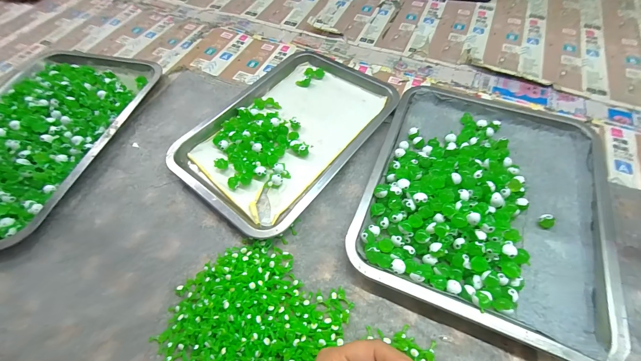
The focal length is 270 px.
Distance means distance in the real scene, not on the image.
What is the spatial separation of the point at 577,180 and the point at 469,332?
24.4 cm

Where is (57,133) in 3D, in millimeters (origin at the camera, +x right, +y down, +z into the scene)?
(-384, -69, 398)

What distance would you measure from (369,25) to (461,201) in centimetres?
42.1

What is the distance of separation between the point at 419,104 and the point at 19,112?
2.013 feet

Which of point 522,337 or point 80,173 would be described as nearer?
point 522,337

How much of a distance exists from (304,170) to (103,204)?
26.6 cm

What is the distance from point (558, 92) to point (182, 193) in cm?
58.8

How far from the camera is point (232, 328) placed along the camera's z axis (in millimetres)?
257

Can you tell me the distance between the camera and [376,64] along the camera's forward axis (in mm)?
489

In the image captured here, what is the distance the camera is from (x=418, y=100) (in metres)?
0.425

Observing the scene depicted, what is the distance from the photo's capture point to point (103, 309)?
28.9 cm

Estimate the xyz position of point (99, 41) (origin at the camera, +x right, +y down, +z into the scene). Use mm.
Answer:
(-443, -280, 546)

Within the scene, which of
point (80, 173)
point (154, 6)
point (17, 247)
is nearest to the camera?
point (17, 247)

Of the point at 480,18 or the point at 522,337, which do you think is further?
the point at 480,18

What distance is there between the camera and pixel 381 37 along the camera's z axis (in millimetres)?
527

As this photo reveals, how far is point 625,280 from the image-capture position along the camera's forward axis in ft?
0.949

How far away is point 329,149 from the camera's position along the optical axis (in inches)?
15.48

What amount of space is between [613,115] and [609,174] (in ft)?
0.386

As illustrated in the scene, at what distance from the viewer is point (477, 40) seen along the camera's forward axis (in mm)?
510

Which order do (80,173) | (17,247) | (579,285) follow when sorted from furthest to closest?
(80,173)
(17,247)
(579,285)

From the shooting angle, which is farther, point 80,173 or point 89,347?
point 80,173

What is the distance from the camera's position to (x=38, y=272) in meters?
0.307

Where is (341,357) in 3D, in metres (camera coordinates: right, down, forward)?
(0.015, 0.127, 0.195)
